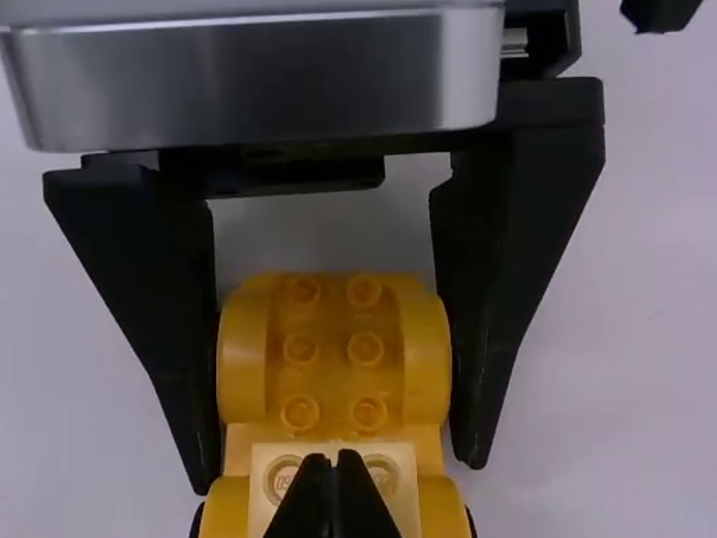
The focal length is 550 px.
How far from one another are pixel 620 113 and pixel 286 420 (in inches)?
6.88

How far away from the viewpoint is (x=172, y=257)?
0.337 ft

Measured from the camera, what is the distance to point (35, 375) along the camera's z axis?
14.9 cm

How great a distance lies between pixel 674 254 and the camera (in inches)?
7.16

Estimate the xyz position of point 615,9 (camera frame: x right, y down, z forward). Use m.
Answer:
(0.111, -0.113, 0.244)

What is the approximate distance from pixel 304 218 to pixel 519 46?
0.290 ft

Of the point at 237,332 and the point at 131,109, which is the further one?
the point at 237,332

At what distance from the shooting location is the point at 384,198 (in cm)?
18.7

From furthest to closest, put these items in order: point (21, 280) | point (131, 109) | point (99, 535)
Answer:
point (21, 280)
point (99, 535)
point (131, 109)

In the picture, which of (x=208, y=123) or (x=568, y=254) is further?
(x=568, y=254)

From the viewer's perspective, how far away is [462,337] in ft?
0.43

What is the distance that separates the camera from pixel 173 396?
0.11 meters

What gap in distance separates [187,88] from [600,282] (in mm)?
149

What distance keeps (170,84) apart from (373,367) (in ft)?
0.26

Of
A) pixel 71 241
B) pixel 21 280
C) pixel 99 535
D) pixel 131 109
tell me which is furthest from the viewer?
pixel 21 280

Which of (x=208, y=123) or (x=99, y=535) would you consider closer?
(x=208, y=123)

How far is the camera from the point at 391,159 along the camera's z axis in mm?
195

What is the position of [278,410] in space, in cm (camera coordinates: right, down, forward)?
(-1.8, 3.1, 12.0)

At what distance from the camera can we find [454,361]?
136mm

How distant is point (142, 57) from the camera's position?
63 millimetres

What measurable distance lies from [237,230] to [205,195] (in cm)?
4.0

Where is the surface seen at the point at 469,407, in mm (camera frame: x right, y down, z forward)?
(26, 32, 128)
